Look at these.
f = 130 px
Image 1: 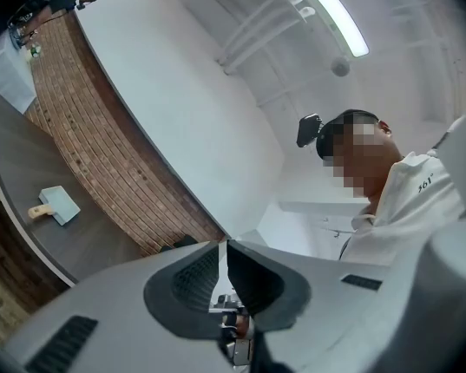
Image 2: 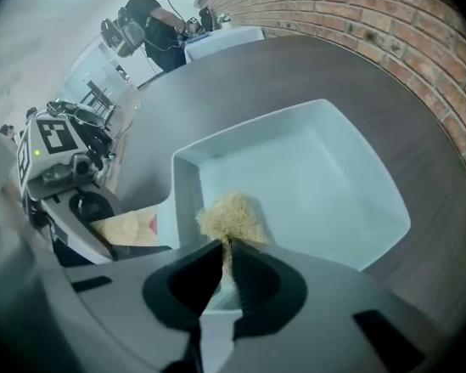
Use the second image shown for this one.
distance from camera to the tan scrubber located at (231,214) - 0.12 m.
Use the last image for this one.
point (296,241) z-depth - 0.12 m.
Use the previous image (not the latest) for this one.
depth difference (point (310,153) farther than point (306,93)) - 0.55 m.
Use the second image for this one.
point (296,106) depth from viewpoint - 0.13 m.
